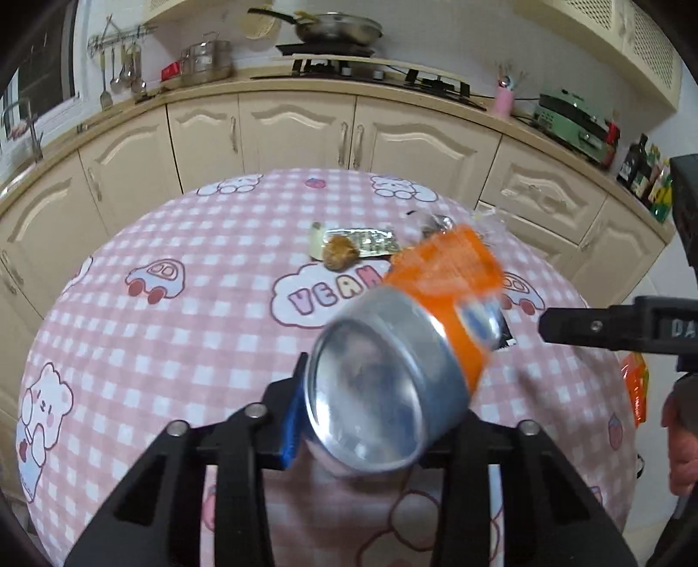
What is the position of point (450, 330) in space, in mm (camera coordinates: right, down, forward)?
(29, 11, 75)

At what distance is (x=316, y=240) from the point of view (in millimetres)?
215

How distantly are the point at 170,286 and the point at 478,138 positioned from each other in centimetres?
73.5

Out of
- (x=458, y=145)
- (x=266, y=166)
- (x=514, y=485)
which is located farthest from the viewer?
(x=266, y=166)

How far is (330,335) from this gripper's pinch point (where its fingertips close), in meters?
0.05

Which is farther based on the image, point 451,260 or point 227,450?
point 451,260

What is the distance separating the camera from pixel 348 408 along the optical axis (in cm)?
7.9

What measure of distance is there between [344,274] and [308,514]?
6.15 inches

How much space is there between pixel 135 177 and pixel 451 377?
116.9cm

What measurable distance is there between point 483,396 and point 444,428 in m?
0.09

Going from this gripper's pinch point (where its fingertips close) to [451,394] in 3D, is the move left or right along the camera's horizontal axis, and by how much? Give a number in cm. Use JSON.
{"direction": "right", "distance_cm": 3.0}

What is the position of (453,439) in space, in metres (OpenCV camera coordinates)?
(0.032, 0.046, 0.070)

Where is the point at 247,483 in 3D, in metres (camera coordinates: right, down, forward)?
(-0.026, 0.047, 0.050)

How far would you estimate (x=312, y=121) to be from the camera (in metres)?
0.67

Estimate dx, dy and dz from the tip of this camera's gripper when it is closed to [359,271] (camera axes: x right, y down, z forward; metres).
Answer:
(0.006, -0.050, 0.067)

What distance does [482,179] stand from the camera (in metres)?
0.64

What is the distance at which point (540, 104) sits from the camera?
63.5 centimetres

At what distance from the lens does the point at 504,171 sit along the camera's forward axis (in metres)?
0.60

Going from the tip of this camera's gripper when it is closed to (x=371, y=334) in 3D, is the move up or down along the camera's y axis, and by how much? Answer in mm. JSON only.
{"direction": "up", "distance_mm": 22}

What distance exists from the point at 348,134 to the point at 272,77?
34.3cm

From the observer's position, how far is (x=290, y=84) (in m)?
0.59

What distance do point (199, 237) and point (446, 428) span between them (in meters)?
0.23

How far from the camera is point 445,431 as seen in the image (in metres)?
0.07

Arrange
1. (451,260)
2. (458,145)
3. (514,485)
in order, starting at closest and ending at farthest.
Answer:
1. (514,485)
2. (451,260)
3. (458,145)

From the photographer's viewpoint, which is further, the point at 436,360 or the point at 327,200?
the point at 327,200

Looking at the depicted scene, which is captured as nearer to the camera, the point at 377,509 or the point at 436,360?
the point at 436,360

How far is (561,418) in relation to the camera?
0.13 meters
